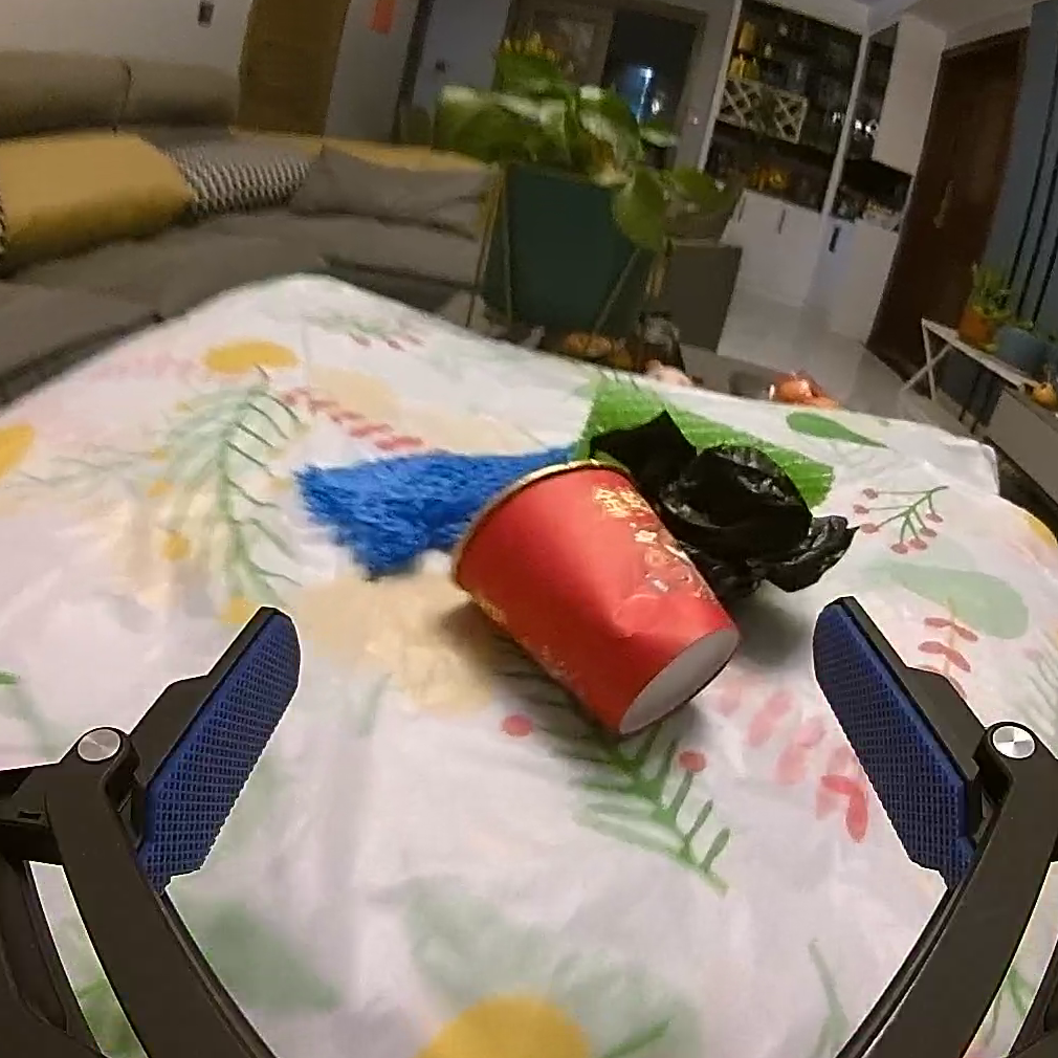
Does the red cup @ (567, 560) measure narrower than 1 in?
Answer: no
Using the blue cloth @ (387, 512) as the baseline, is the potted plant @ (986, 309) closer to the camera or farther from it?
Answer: farther
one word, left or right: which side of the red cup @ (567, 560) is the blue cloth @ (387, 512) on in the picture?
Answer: left
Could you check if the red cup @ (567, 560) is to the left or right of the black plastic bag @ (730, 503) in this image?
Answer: left
